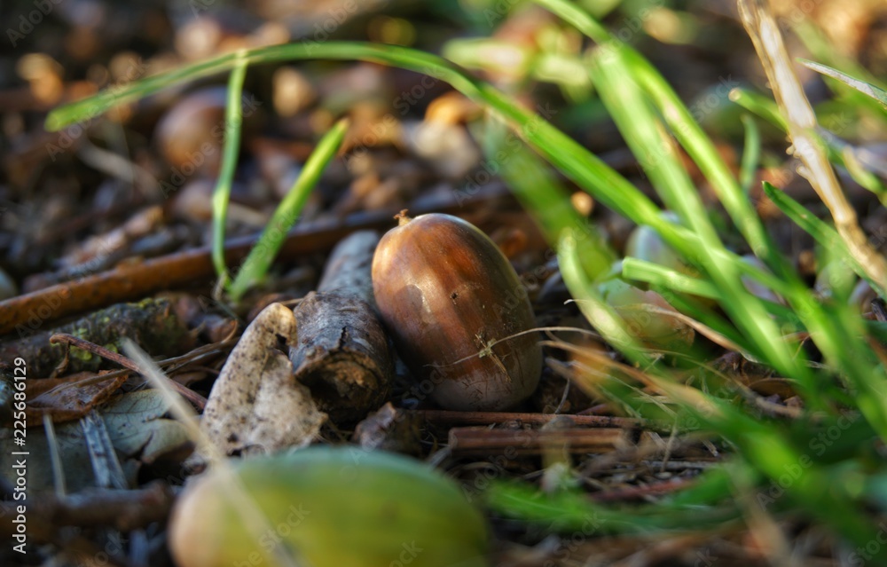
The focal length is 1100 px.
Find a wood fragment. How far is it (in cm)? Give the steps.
Pixel: (529, 419)
Edge pixels: (416, 412), (661, 424)
Apparent span = sqrt((661 - 416)**2 + (424 - 412)**2) = 245 px
True span ~ 3.2 cm
Distance = focal length * true span / apparent span = 1100 * 3.2 / 245 = 14.4 cm
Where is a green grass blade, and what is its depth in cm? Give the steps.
Pixel: (228, 165)
Edge pixels: (217, 287), (239, 60)
Apparent span = sqrt((239 - 217)**2 + (287 - 60)**2) = 228 px
True span ~ 3.8 cm
Distance = focal length * true span / apparent span = 1100 * 3.8 / 228 = 18.3 cm
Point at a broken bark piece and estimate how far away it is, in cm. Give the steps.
Pixel: (344, 335)
Edge pixels: (342, 422), (349, 236)
Apparent span = sqrt((349 - 342)**2 + (422 - 236)**2) = 186 px
True span ~ 2.4 cm
Distance = focal length * true span / apparent span = 1100 * 2.4 / 186 = 14.2 cm
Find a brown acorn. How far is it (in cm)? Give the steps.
Pixel: (456, 314)
Edge pixels: (401, 215), (509, 406)
Apparent span = sqrt((509 - 401)**2 + (406 - 215)**2) = 219 px
True span ~ 2.9 cm
Distance = focal length * true span / apparent span = 1100 * 2.9 / 219 = 14.6 cm
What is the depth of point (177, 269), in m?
0.183
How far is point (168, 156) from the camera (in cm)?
24.6
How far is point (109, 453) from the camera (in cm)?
13.7
